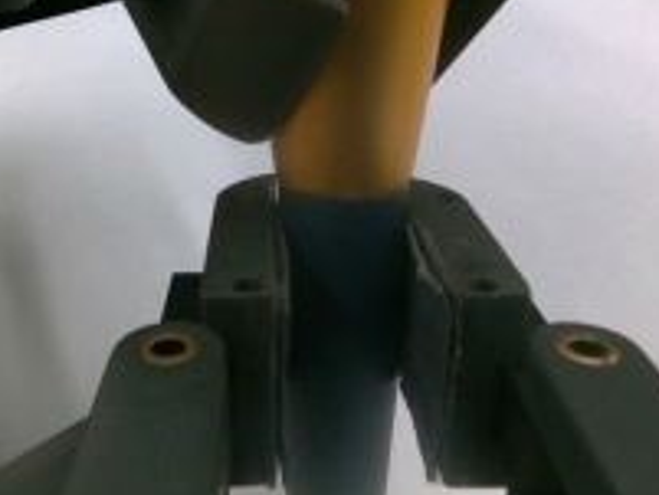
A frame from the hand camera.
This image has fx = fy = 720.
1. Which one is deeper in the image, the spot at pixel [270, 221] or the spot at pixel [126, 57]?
spot at pixel [126, 57]
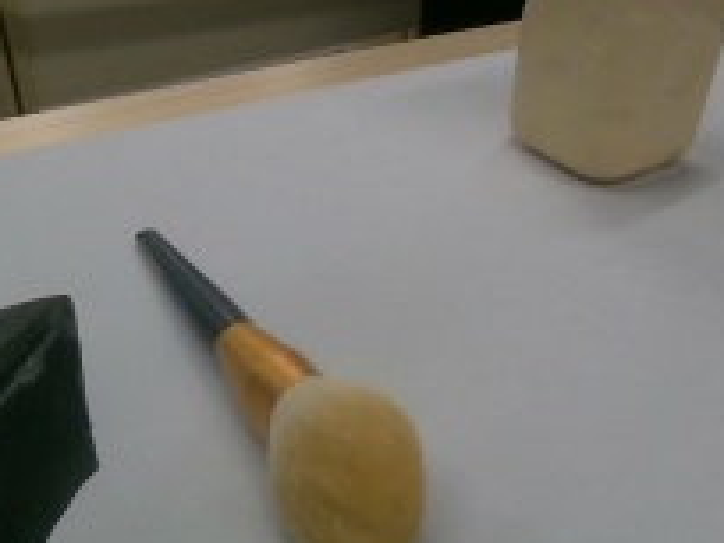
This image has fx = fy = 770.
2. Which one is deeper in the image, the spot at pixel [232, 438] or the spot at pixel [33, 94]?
spot at pixel [33, 94]
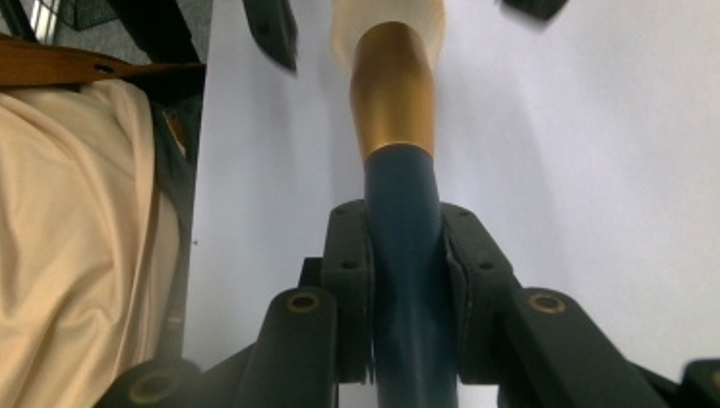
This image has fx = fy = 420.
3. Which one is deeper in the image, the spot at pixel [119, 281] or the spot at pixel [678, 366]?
spot at pixel [119, 281]
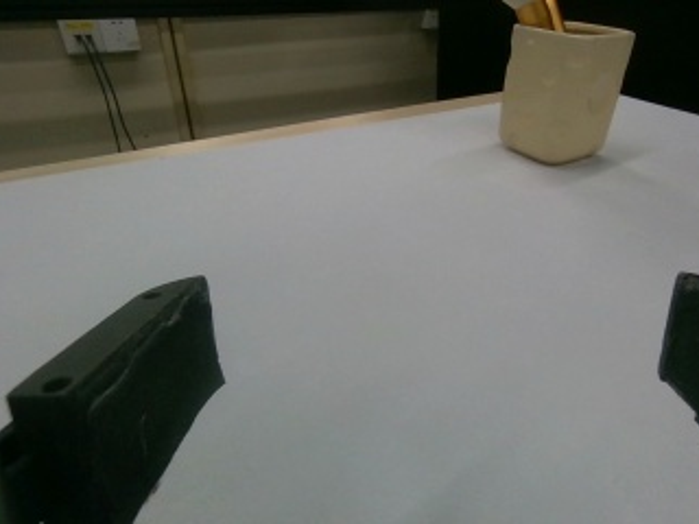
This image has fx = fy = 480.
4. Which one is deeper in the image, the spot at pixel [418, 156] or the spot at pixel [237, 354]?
spot at pixel [418, 156]
